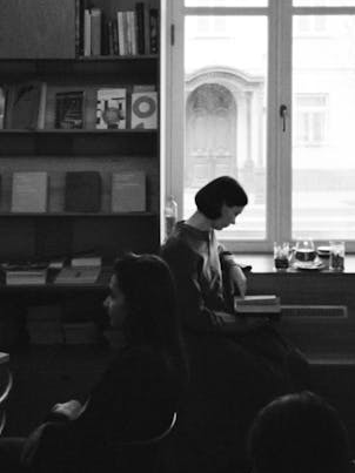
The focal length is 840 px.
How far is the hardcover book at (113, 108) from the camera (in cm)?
439.8
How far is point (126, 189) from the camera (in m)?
4.328
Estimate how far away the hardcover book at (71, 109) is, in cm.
442.6
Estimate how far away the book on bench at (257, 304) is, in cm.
385.7
